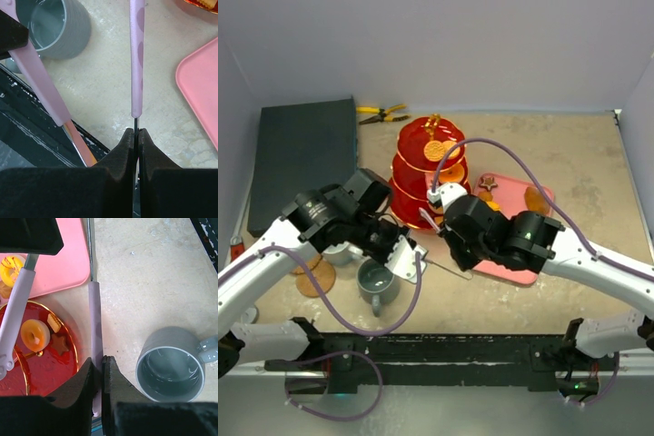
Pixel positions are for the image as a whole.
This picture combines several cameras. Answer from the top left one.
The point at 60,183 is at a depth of 3 centimetres.
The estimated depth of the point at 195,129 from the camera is 33 centimetres.
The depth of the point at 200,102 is 32 centimetres.
